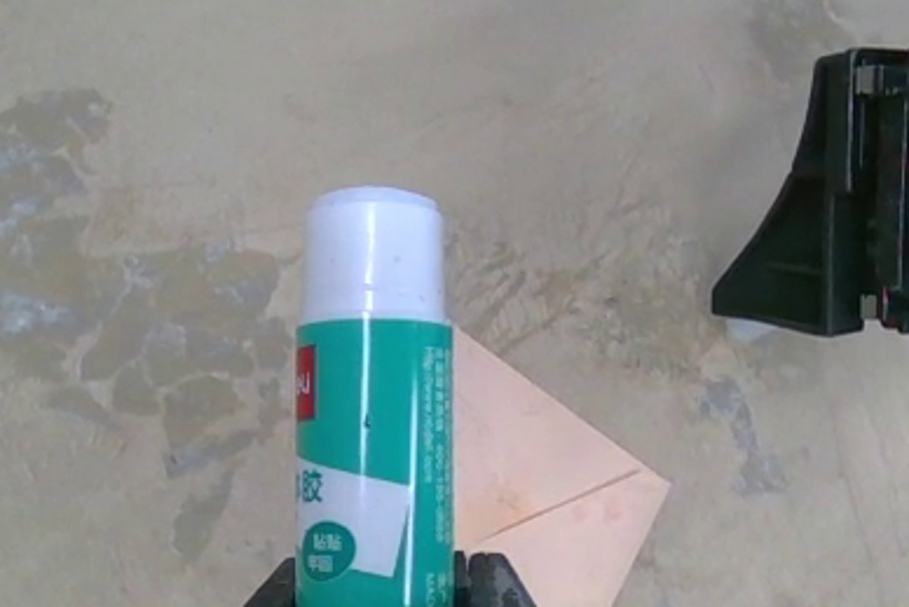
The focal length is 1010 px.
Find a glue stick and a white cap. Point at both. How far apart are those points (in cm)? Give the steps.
Glue stick: pixel (376, 338), depth ≈ 11.5 cm
White cap: pixel (376, 237), depth ≈ 11.7 cm
Difference across the image ≈ 1.2 cm
Depth difference = 11.7 - 11.5 = 0.2 cm
Distance = sqrt(difference across the image^2 + depth difference^2) = sqrt(1.2^2 + 0.2^2) = 1.2 cm
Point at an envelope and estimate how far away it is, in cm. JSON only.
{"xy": [561, 500], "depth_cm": 39.6}
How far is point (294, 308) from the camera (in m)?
0.374
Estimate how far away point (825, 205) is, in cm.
37.7
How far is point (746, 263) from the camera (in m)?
0.421
